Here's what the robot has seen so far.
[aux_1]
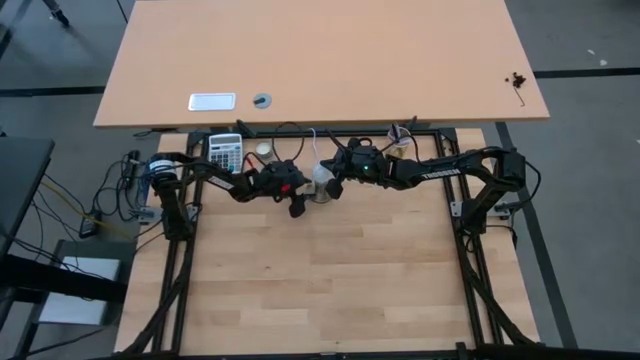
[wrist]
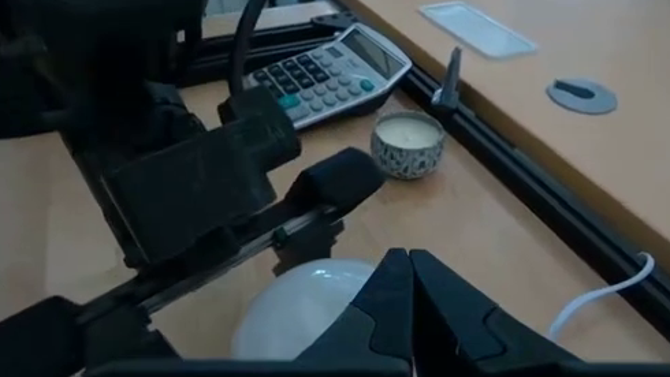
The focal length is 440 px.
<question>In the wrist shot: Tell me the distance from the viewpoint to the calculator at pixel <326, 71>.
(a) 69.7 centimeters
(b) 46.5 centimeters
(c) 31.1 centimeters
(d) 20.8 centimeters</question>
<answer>(b) 46.5 centimeters</answer>
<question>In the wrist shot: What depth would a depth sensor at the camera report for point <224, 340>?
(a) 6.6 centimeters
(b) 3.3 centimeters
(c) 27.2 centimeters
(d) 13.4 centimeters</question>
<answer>(c) 27.2 centimeters</answer>
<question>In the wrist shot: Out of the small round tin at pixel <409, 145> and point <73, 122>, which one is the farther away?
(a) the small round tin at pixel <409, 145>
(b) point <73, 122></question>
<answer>(a) the small round tin at pixel <409, 145></answer>
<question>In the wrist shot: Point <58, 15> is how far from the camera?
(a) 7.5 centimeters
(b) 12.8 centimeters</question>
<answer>(b) 12.8 centimeters</answer>
